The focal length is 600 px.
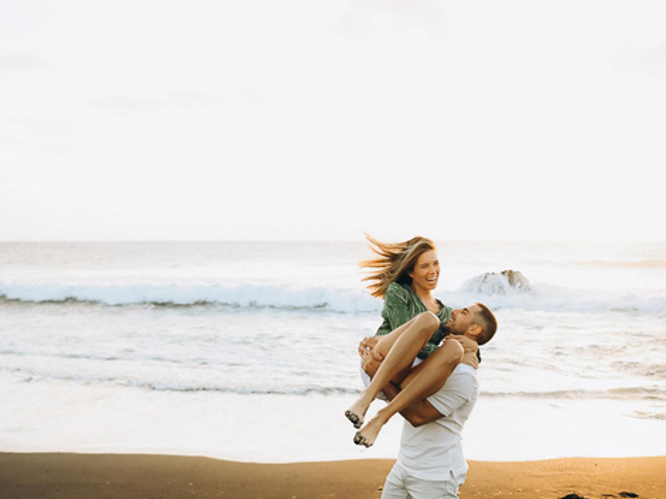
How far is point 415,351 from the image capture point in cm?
299

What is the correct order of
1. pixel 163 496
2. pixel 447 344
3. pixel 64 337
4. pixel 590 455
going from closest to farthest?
1. pixel 447 344
2. pixel 163 496
3. pixel 590 455
4. pixel 64 337

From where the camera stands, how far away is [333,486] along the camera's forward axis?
551cm

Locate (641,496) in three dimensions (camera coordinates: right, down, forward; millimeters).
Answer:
(2721, 2191, 5281)

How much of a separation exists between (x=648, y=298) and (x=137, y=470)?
72.3 feet

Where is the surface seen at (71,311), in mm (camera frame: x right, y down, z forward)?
(-9376, 2254, 21446)

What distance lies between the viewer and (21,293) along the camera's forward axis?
25951mm

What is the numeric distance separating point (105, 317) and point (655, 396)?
644 inches

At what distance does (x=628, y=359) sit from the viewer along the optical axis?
12.9m

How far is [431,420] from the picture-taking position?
10.2ft

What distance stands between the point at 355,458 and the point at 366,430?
3799mm

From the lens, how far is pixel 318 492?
5.37 m

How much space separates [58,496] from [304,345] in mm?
9571

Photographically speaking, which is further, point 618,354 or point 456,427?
point 618,354

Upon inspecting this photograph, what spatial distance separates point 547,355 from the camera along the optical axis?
43.4 feet

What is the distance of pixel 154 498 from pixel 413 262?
343cm

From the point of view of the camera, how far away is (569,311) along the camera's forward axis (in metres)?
21.7

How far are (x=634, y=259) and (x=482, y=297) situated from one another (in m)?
30.9

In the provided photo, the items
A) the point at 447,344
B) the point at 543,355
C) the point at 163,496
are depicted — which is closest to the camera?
the point at 447,344

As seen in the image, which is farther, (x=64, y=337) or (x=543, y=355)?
(x=64, y=337)

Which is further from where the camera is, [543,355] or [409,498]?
[543,355]

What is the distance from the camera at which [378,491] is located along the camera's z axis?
5.41 m

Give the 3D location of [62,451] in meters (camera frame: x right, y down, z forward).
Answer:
(-3.01, 2.26, 6.59)
